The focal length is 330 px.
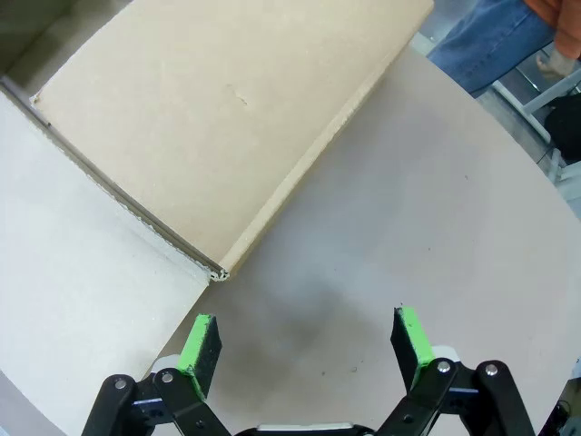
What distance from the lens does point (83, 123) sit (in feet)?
0.38

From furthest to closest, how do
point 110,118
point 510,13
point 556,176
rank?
point 556,176, point 510,13, point 110,118

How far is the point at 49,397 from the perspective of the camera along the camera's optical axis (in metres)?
0.13

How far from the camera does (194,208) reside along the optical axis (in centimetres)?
13.6

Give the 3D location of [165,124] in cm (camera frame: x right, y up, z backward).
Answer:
(-5.3, 4.3, -12.8)

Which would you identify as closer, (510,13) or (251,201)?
(251,201)

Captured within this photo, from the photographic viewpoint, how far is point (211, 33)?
0.13 meters

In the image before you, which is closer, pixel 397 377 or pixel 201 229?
pixel 201 229

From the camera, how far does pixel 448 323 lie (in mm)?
263

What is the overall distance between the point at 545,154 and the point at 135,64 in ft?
6.37

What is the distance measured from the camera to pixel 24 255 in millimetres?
135

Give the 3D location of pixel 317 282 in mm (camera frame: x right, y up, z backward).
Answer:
(21, -45, -254)

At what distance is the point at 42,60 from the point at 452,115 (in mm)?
442

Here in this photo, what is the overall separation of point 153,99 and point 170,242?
0.07 m

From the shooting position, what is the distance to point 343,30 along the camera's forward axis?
0.16 m

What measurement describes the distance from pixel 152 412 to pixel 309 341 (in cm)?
17.3

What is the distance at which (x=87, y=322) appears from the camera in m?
0.14

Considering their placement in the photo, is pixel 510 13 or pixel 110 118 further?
pixel 510 13

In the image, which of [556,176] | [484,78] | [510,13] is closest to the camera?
[510,13]

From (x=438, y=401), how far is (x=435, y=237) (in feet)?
0.71

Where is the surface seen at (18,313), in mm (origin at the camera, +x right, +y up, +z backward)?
(-150, -49, -130)

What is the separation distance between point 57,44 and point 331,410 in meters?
0.45

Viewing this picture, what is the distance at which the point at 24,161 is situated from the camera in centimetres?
14.1
